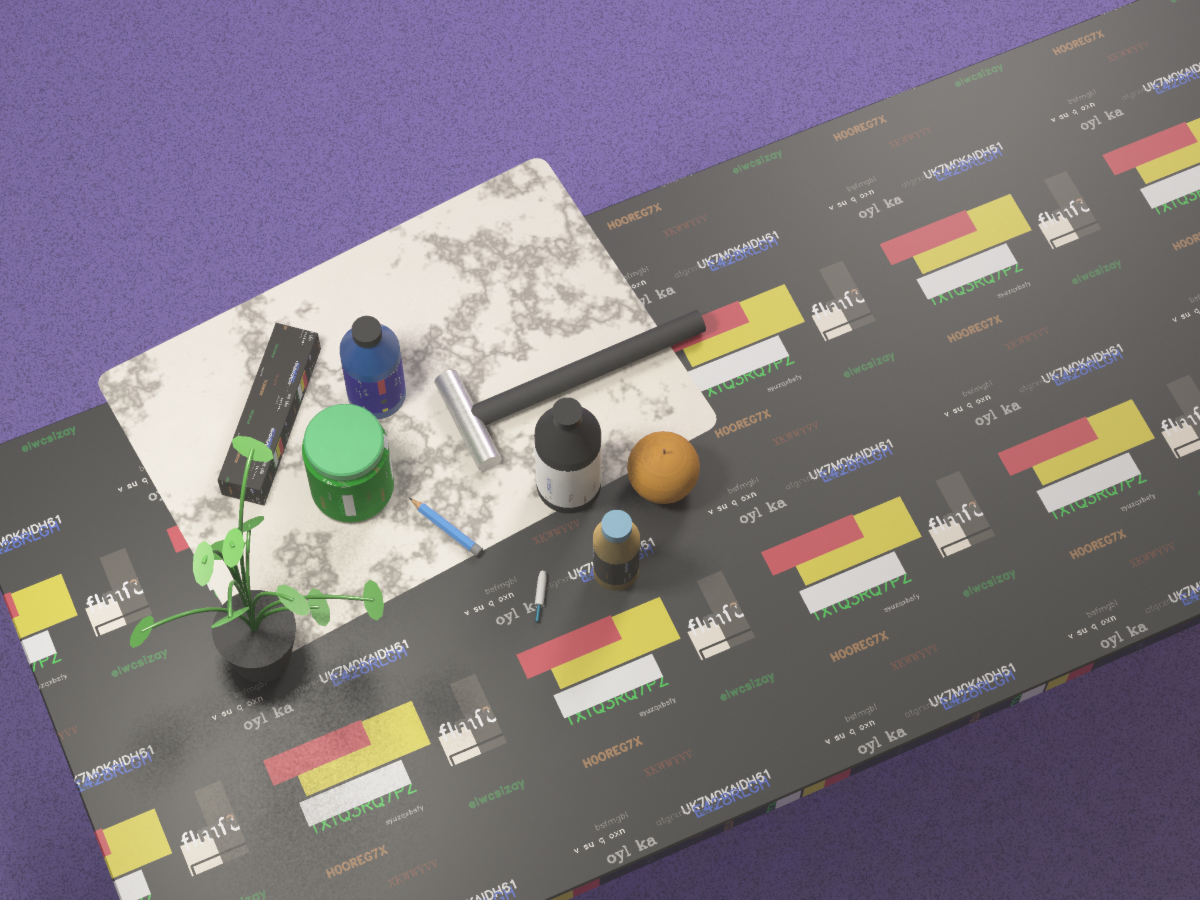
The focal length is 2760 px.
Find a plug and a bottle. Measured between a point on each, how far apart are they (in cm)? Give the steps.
Plug: pixel (540, 593), depth ≈ 278.4 cm
Bottle: pixel (568, 457), depth ≈ 271.7 cm
Offset across the image ≈ 14.0 cm
Depth offset = 278.4 − 271.7 = 6.7 cm
Total distance = √(offset across the image² + depth offset²) = √(14.0² + 6.7²) = 15.5 cm
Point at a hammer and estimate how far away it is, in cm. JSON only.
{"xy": [551, 384], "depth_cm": 286.6}
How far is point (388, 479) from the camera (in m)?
2.793
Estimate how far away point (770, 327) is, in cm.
292.2
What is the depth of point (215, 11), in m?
3.830
